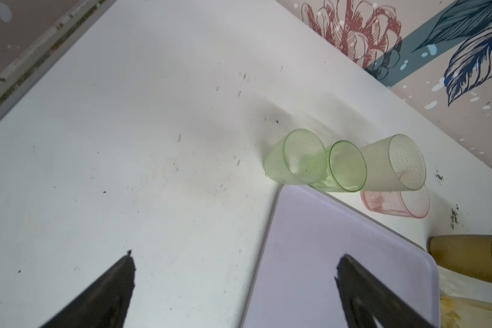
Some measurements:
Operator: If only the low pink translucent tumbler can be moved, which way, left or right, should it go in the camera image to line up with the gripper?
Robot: left
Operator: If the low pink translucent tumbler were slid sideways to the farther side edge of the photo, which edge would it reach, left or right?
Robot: left
